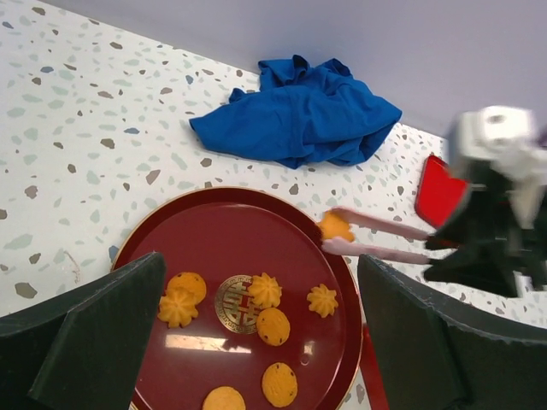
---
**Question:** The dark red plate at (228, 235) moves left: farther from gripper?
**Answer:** yes

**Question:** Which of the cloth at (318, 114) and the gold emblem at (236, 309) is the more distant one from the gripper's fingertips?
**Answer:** cloth

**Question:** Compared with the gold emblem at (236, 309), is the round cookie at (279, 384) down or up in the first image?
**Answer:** down

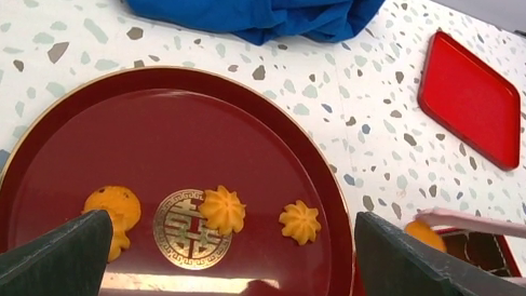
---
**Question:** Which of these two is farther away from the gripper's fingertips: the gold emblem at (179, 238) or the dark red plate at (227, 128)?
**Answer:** dark red plate

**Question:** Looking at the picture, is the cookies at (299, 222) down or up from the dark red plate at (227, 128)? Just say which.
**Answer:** down

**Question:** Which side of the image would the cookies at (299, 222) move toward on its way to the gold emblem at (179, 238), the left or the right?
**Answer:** left

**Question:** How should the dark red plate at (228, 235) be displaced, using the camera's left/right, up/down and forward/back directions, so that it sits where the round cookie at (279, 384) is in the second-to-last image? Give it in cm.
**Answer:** 6.7 right; 15.5 down; 7.8 back

